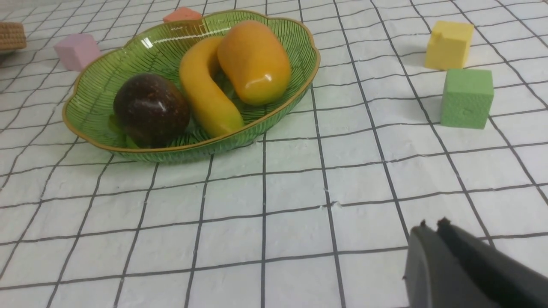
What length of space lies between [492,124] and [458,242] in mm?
257

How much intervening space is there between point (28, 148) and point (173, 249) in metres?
0.225

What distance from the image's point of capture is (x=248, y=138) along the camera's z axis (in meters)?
0.316

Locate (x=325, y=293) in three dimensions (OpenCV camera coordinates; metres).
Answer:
(0.025, 0.079, 0.232)

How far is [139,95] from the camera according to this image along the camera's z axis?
31.6 cm

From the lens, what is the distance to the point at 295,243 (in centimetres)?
26.1

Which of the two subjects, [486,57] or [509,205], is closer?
[509,205]

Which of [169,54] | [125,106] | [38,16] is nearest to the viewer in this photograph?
[125,106]

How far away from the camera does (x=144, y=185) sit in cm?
32.4

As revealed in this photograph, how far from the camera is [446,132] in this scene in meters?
0.316

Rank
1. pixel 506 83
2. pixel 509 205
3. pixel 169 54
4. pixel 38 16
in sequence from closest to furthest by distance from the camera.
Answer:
pixel 509 205 → pixel 506 83 → pixel 169 54 → pixel 38 16

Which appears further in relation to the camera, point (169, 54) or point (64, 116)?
point (169, 54)

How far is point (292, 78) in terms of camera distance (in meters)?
0.391

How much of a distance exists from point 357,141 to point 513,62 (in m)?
0.184

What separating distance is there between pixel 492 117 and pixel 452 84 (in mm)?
49

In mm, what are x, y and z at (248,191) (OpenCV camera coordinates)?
(-26, 24, 301)

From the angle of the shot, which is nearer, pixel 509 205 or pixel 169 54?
pixel 509 205

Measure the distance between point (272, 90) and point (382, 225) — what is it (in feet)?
0.537

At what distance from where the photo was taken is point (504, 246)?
0.775 feet

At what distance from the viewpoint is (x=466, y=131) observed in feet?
1.026

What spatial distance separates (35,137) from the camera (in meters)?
0.402

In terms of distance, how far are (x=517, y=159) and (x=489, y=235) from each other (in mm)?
76

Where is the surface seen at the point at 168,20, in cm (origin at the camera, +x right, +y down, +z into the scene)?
(-14.2, -17.6, 48.7)
